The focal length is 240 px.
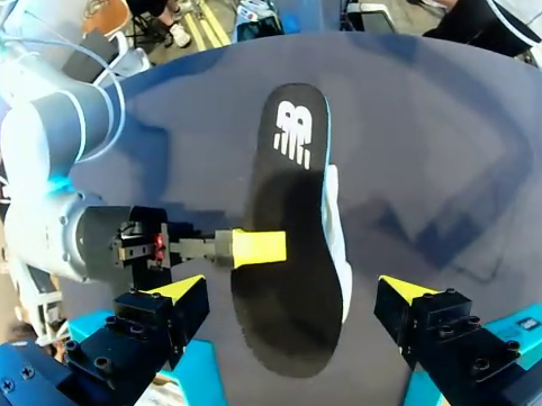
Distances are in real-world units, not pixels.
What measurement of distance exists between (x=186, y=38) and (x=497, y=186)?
1.911 metres

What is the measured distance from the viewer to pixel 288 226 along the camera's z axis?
0.531 feet

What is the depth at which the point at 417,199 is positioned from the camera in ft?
1.152

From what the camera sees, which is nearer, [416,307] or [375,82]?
[416,307]

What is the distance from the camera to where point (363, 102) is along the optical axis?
1.243ft

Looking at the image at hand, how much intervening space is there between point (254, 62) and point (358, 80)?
21.3 cm

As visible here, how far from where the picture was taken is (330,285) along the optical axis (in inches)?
6.15

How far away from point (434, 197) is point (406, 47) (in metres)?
0.319

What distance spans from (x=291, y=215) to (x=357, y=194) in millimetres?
250

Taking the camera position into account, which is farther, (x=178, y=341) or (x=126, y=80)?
(x=126, y=80)

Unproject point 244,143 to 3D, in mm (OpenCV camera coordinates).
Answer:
(-49, -108, 424)

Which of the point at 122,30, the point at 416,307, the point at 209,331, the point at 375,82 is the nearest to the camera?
the point at 416,307

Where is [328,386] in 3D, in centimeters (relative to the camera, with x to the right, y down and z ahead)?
(10.5, 37.4, 36.6)

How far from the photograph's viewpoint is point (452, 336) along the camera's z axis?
0.045 meters

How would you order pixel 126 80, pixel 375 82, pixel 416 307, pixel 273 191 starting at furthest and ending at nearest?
pixel 126 80 → pixel 375 82 → pixel 273 191 → pixel 416 307

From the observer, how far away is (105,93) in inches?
21.12

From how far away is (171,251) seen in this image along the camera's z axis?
0.156m

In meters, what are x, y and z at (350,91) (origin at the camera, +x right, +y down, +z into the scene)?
(0.143, -0.204, 0.385)

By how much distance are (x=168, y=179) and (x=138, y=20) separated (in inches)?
73.50

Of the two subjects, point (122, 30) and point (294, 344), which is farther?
point (122, 30)

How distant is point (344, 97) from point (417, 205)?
0.233 meters

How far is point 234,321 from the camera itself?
0.413 metres

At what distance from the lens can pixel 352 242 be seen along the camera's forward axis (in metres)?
0.374
